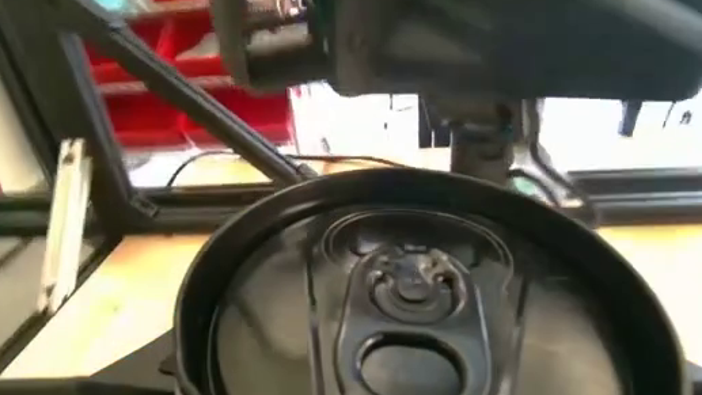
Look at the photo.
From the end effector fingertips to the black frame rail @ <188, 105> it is 312 millimeters.
